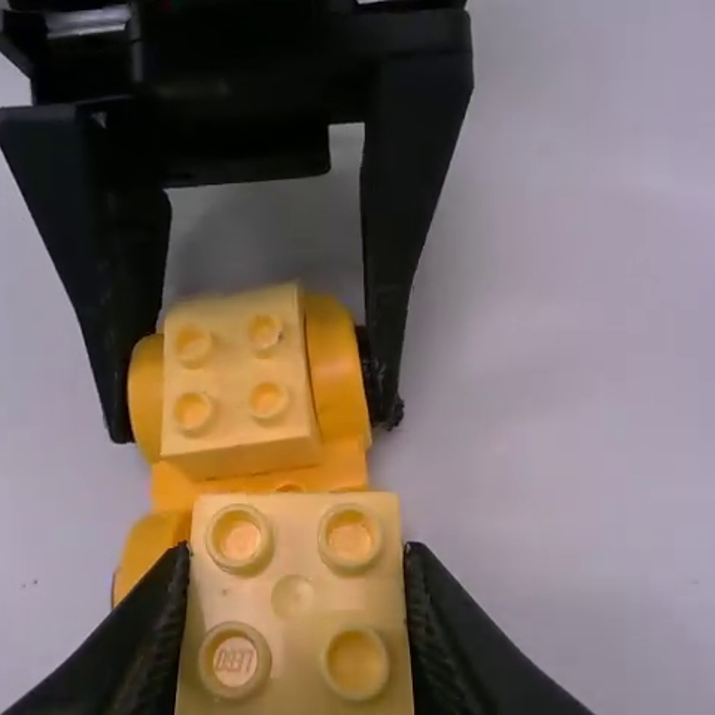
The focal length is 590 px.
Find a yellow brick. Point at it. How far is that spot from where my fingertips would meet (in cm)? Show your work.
Where the fingertips would meet: at (299, 578), depth ≈ 9.5 cm
Yellow brick: at (295, 629), depth ≈ 8.3 cm
Ahead = object depth - fingertip depth = 8.3 - 9.5 = -1.2 cm
Right of the fingertips ≈ -0.1 cm
Down from the fingertips ≈ 0.3 cm
Total distance = √(ahead² + right² + down²) = √((-1.2)² + (-0.1)² + 0.3²) = 1.2 cm
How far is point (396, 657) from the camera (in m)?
0.08
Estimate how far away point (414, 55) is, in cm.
11.3
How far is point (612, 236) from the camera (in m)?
0.18
